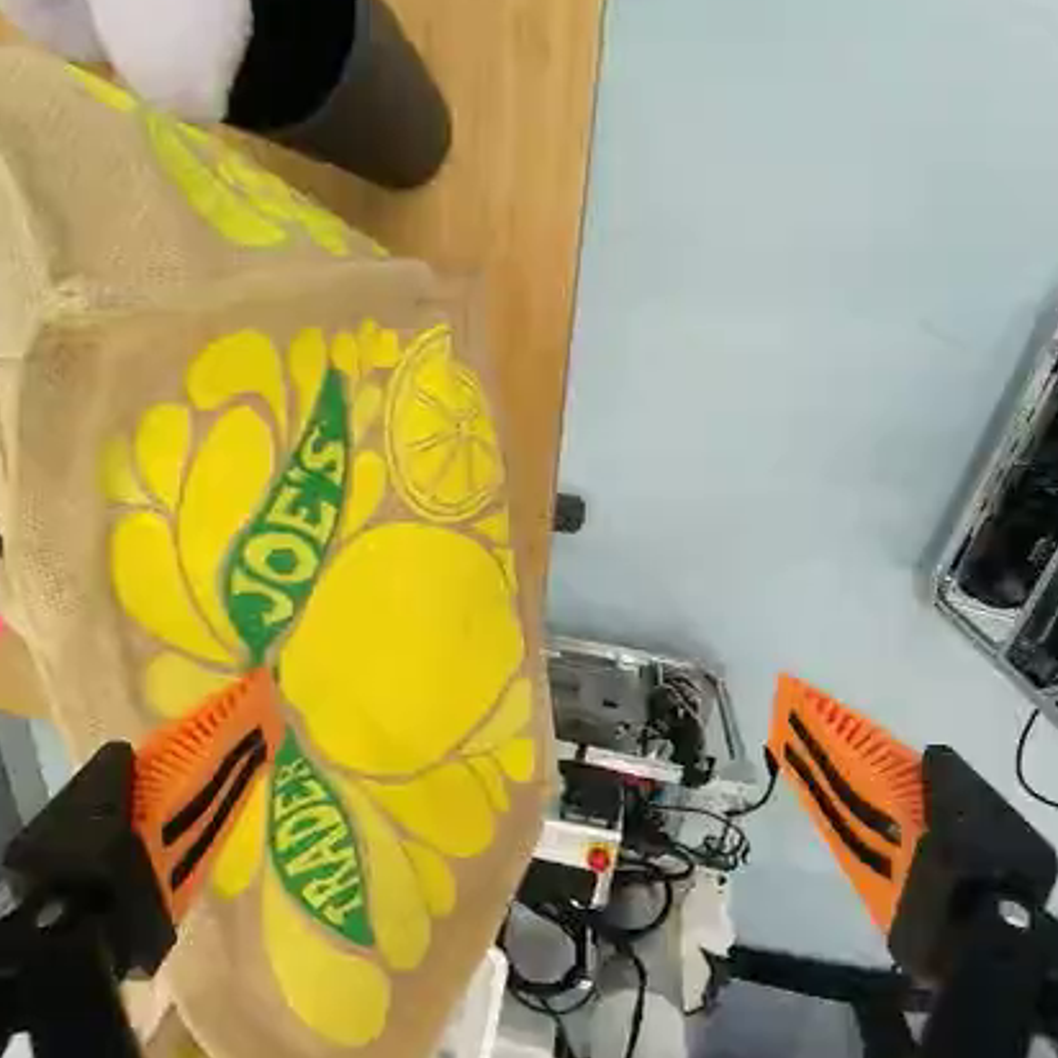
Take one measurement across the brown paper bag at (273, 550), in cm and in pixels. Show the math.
Real size ≈ 43.0 cm
Edge pixels: (57, 64), (466, 982)
Size in the image = √((466 − 57)² + (982 − 64)²) = 1005 px
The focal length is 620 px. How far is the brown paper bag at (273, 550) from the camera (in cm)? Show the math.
Depth = focal length × real size / size in the image = 620 × 43.0 / 1005 = 26.5 cm
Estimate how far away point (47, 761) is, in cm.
79.5
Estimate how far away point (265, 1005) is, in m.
0.280
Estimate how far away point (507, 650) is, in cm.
46.1
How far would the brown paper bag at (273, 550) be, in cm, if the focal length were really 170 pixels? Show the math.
Depth = focal length × real size / size in the image = 170 × 43.0 / 1005 = 7.3 cm
